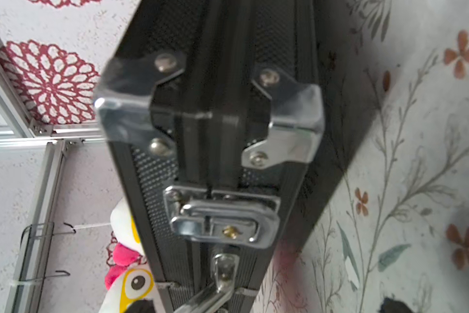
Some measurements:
- What is the length of the latch at (234,217) at its widest or tallest, whichever is longer?
- 4.3 centimetres
- Say the depth of the latch at (234,217).
- 12.3 centimetres
